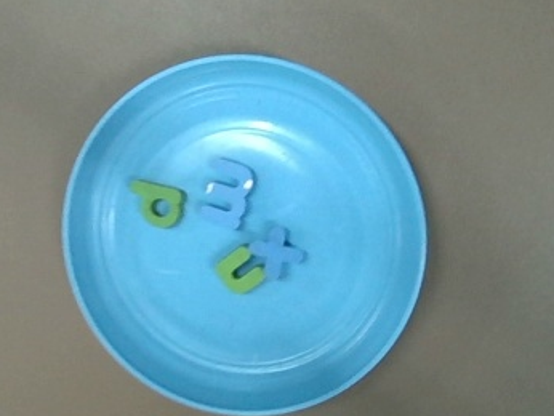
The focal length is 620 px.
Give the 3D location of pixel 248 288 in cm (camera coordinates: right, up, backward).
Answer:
(-1.7, -4.6, -35.4)

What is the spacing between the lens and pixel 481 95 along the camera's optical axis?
0.34 m

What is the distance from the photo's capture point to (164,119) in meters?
0.34

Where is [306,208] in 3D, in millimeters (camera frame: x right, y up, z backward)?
(15, -1, -350)

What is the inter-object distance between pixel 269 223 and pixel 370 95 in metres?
0.09

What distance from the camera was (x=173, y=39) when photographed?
0.35 m

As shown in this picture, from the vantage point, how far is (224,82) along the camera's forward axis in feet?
1.10

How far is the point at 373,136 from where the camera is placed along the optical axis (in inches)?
12.93

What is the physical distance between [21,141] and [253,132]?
0.474 feet

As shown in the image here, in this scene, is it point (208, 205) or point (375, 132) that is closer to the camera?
point (375, 132)

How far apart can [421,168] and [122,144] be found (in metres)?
0.17

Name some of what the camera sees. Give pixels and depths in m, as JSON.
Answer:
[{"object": "blue plate", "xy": [378, 316], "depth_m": 0.342}]

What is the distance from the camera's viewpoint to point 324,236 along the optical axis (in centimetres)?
35.0

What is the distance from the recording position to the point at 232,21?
0.34 meters

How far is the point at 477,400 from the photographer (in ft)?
1.18

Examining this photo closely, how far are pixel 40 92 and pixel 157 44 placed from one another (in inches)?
3.07

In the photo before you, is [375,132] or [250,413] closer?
[375,132]

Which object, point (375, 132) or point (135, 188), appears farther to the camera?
point (135, 188)
